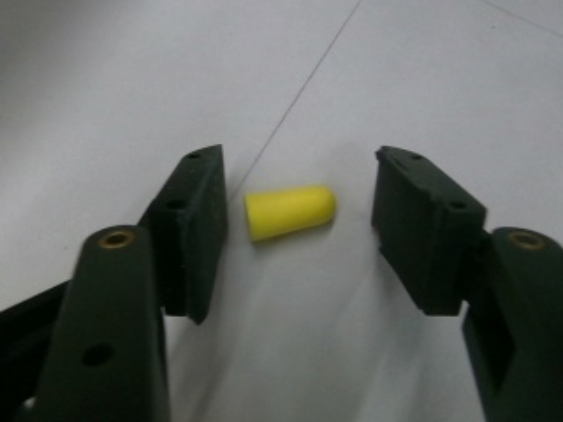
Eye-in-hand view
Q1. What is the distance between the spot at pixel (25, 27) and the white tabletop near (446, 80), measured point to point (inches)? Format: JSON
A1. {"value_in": 5.5}

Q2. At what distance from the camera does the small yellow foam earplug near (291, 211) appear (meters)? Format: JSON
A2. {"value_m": 0.098}

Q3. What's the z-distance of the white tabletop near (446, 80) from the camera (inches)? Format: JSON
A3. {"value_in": 5.0}

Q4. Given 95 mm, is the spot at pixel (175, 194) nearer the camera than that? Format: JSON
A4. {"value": true}

